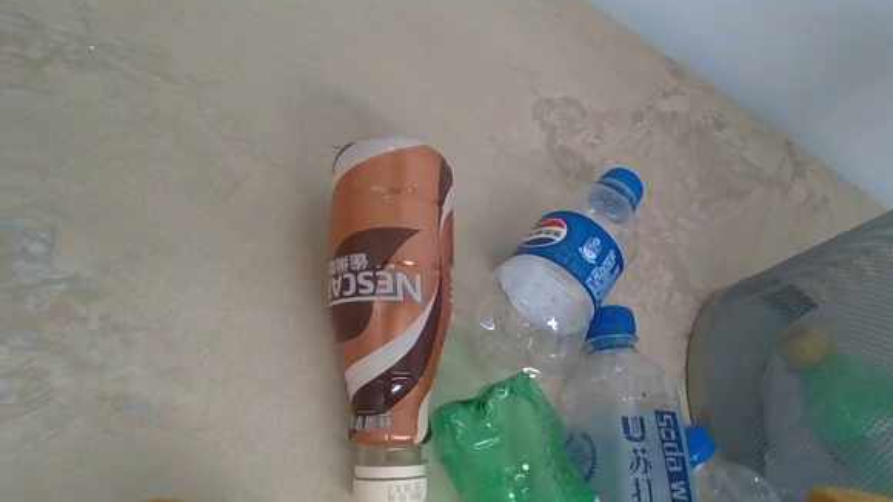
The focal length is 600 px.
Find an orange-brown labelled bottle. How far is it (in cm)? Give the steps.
Pixel: (391, 242)
Edge pixels: (333, 321), (447, 325)
Size in the image = √((447 - 333)² + (325 - 321)²) = 114 px
Physical size ≈ 5.0 cm
Distance from the camera = focal length × physical size / size in the image = 600 × 5.0 / 114 = 26.3 cm
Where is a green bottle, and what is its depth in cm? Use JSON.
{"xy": [864, 413], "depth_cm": 31.5}
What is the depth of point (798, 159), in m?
0.626
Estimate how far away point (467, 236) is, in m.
0.356
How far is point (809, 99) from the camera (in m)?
0.591
